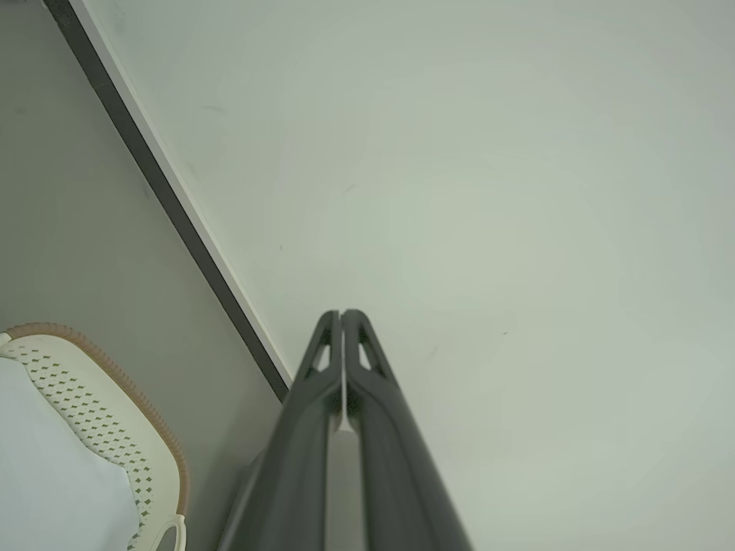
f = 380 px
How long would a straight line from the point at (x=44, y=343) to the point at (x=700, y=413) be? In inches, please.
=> 50.5 inches
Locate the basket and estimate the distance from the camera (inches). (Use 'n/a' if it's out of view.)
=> (x=96, y=383), 14.8 inches
